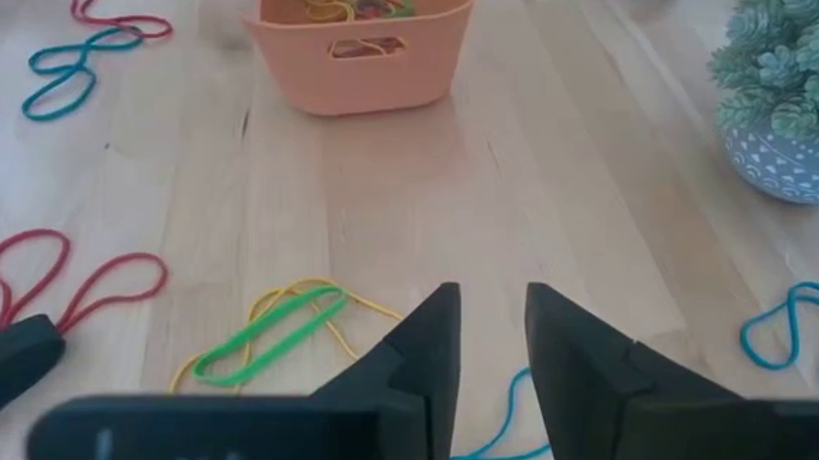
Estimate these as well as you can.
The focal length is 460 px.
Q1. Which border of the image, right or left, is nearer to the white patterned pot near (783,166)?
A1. right

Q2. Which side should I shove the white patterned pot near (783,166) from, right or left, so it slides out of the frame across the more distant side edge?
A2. right

